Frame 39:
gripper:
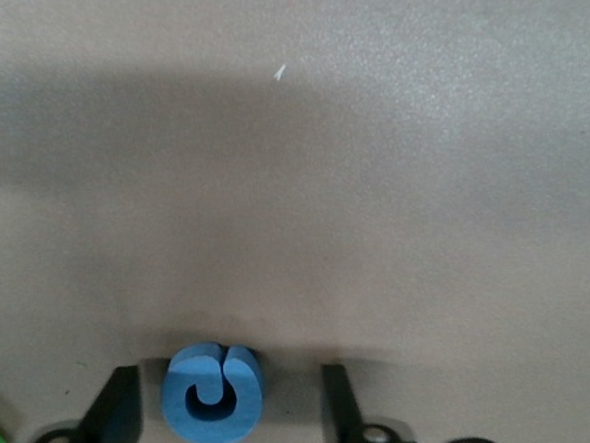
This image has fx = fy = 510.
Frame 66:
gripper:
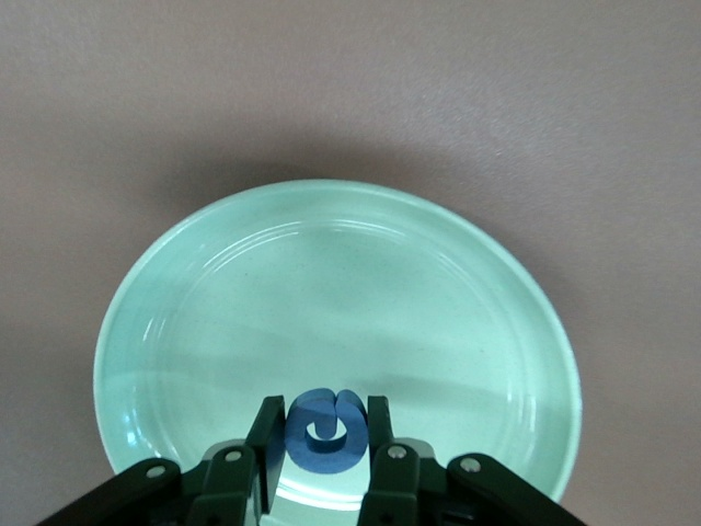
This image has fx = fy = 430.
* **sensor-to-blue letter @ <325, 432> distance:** 5.7in.
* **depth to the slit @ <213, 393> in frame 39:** 5.9in.
